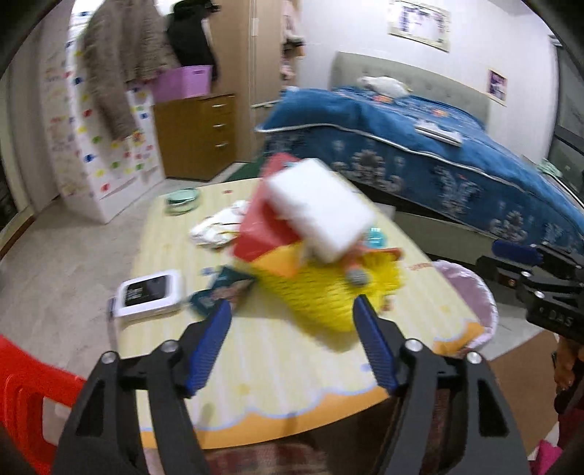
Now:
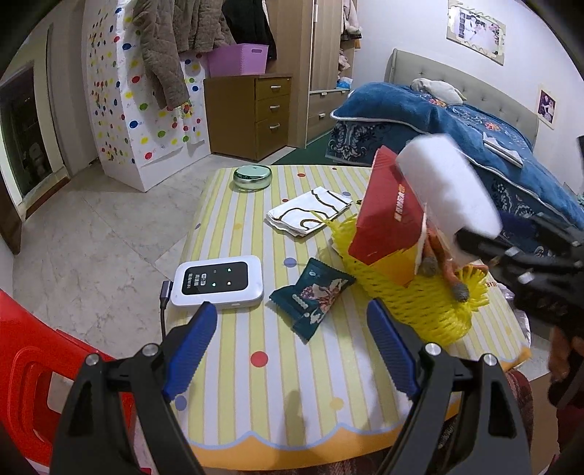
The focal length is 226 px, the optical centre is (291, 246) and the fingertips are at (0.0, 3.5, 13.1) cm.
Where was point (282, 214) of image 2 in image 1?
[201, 231]
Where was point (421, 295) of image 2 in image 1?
[315, 285]
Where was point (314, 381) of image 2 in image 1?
[223, 371]
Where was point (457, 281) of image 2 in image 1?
[352, 268]
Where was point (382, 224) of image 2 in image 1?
[261, 228]
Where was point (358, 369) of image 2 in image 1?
[265, 357]
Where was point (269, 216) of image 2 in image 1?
[190, 234]
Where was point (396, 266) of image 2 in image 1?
[279, 262]
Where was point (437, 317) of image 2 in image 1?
[332, 304]
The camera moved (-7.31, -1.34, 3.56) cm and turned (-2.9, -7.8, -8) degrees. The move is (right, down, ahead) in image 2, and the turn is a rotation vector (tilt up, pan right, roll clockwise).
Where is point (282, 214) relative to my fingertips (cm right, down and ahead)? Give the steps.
Same point in image 1: (201, 231)
Lens distortion: too large to triangulate
Depth ≈ 30.7 cm
Right of the camera = (x − centre x) × depth ÷ focal length = (282 − 291) × 30.7 ÷ 226 = -1.2 cm
Down from the camera = (y − centre y) × depth ÷ focal length = (214 − 246) × 30.7 ÷ 226 = -4.3 cm
Offset = (right, down, depth) − fingertips = (-1.2, -4.3, 30.7) − (0.0, 3.5, 13.1) = (-1.2, -7.8, 17.6) cm
Is that point where the fingertips would close? no
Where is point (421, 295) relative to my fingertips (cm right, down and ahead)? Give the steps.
Same point in image 1: (315, 285)
Lens distortion: too large to triangulate
Depth ≈ 18.0 cm
Right of the camera ≈ 12.1 cm
Down from the camera ≈ 4.5 cm
Offset = (right, down, depth) − fingertips = (12.1, 4.5, 18.0) − (0.0, 3.5, 13.1) = (12.1, 1.0, 4.9) cm
Is that point where the fingertips would close? no
